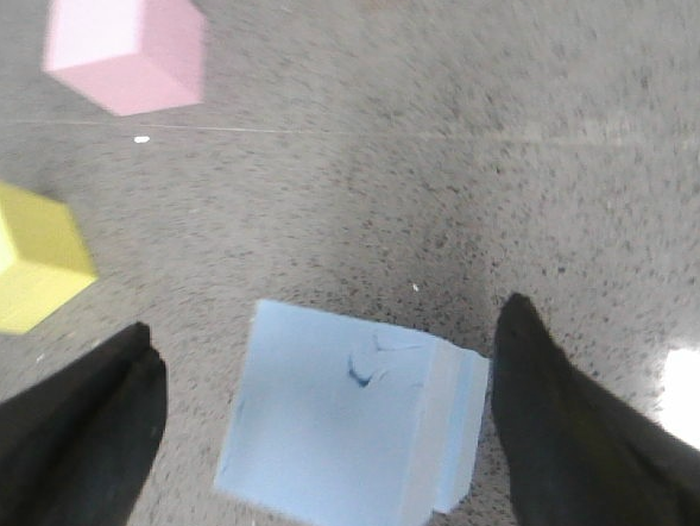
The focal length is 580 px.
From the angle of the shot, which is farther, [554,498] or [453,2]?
[453,2]

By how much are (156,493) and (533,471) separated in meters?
0.27

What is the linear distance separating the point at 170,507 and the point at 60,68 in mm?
246

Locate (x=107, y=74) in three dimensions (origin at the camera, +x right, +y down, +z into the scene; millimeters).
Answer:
(-138, -107, 327)

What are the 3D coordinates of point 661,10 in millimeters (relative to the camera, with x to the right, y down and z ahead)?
(149, -121, 279)

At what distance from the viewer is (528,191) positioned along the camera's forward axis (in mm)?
283

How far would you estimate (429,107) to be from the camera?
0.31m

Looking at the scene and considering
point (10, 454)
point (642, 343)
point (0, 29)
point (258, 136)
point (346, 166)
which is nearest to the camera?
point (10, 454)

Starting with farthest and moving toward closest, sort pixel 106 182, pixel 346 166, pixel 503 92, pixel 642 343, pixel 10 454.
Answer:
pixel 106 182 → pixel 346 166 → pixel 503 92 → pixel 642 343 → pixel 10 454

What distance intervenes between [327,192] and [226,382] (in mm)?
117

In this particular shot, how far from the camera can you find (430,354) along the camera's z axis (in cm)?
16.7

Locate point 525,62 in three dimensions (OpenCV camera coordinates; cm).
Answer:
(9.0, -10.2, 29.6)

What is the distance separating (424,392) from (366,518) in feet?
0.12

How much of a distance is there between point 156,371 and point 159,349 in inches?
9.67

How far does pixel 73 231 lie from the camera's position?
36.7cm

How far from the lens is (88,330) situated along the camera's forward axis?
0.35 meters

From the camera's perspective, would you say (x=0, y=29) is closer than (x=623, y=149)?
No

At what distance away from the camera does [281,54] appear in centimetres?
34.7

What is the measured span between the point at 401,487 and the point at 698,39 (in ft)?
0.81

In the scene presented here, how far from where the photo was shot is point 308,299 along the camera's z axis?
12.23 inches

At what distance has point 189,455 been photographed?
12.39 inches

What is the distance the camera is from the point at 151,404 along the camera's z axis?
101 mm

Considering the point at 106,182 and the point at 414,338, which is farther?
the point at 106,182
